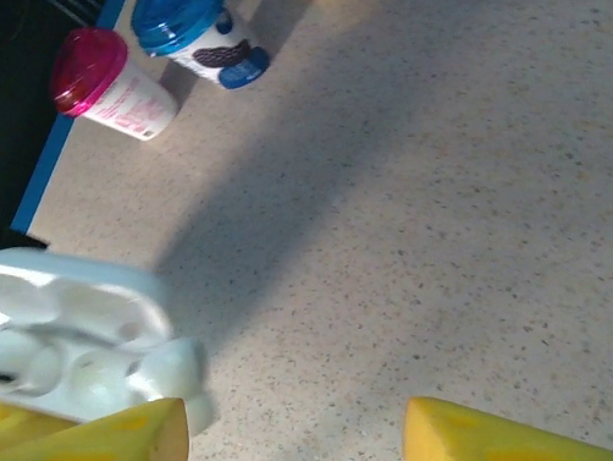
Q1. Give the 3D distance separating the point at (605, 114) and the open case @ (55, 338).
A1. 33.0 cm

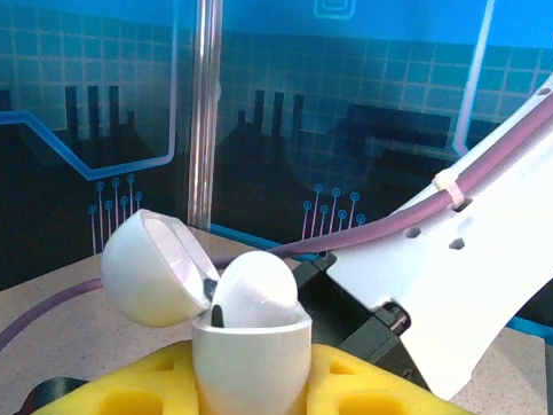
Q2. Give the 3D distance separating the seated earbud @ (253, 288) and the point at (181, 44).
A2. 86.6 cm

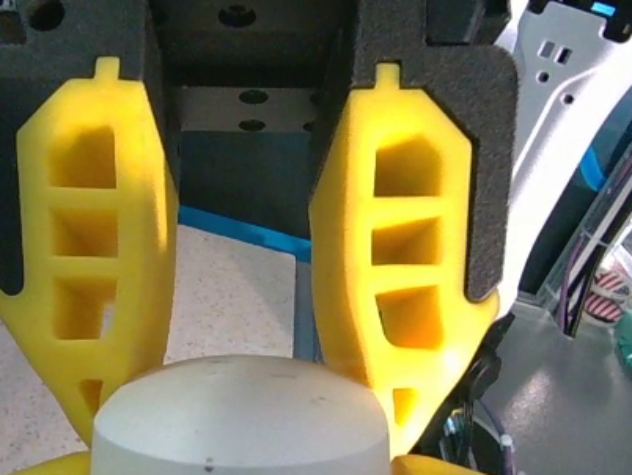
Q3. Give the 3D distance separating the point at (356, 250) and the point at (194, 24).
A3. 5.2 cm

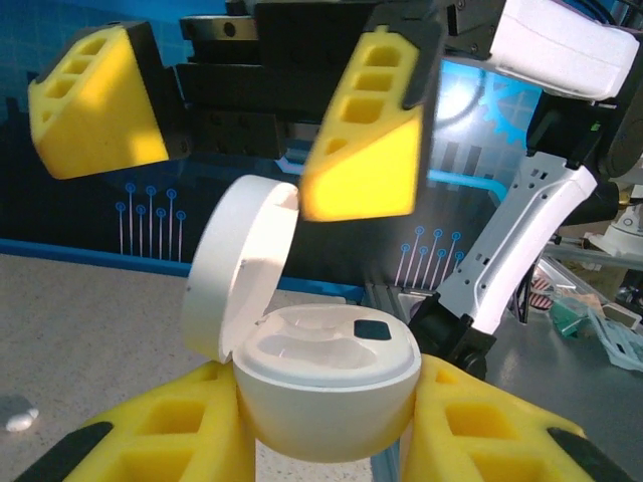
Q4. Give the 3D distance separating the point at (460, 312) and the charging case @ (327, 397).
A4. 38.0 cm

